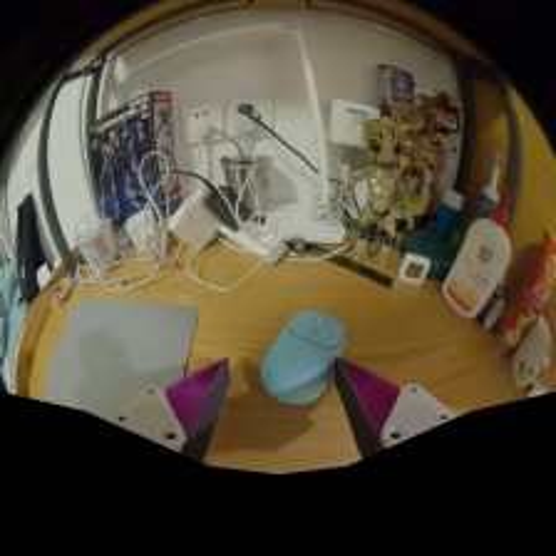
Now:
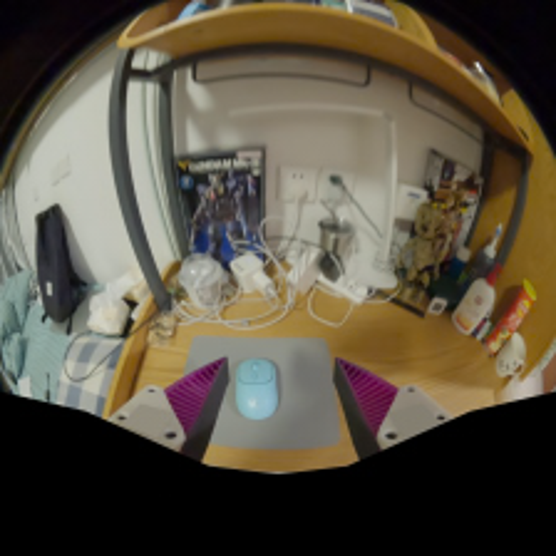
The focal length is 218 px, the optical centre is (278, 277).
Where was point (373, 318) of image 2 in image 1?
[291, 283]
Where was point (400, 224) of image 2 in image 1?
[352, 161]
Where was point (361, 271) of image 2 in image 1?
[289, 221]
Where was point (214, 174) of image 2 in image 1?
[113, 130]
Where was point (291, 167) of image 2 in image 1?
[193, 107]
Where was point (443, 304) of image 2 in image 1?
[424, 265]
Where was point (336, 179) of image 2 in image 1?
[245, 108]
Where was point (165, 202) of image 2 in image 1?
[89, 171]
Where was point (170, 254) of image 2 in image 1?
hidden
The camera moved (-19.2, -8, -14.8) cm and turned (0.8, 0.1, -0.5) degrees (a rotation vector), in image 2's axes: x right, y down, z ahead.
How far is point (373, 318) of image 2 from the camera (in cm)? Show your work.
Same point in image 1: (291, 283)
Lens distortion: too large to triangulate
Depth ≈ 44.2 cm
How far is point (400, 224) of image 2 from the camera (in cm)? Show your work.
Same point in image 1: (352, 161)
Lens distortion: too large to triangulate
Depth ≈ 52.6 cm
